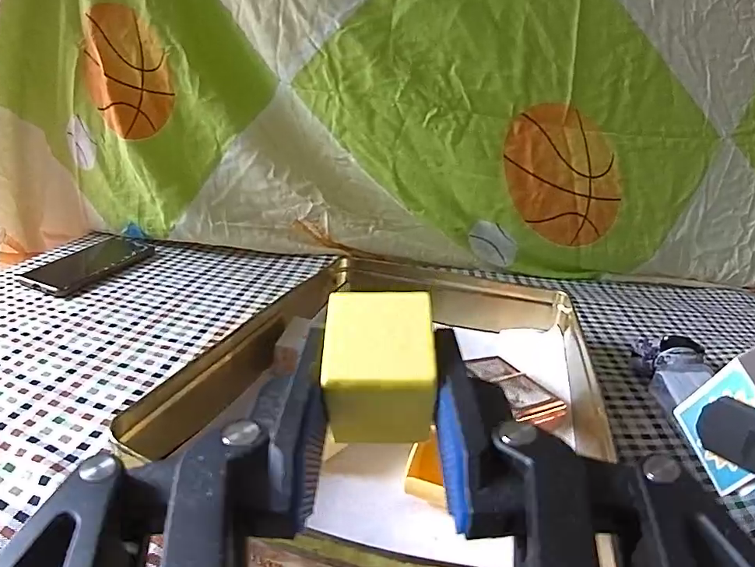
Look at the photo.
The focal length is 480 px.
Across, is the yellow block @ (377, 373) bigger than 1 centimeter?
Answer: Yes
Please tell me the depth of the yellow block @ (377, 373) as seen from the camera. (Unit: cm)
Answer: 9.8
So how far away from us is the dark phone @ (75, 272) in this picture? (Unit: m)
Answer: 0.401
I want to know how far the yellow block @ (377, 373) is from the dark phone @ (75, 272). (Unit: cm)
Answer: 42.7
